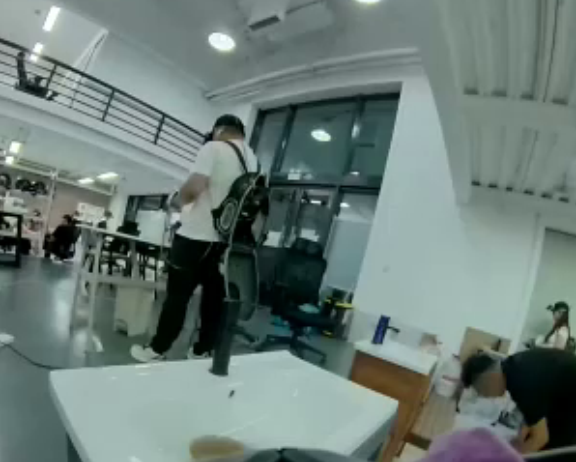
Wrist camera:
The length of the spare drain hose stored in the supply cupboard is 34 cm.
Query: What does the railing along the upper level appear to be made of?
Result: Dark-painted metal
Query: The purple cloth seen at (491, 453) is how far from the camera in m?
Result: 0.13 meters
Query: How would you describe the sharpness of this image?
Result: Somewhat soft and grainy
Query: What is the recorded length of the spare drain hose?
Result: 34 cm
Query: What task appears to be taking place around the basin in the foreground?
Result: The camera appears to be working at a white sink, with a purple item close by.
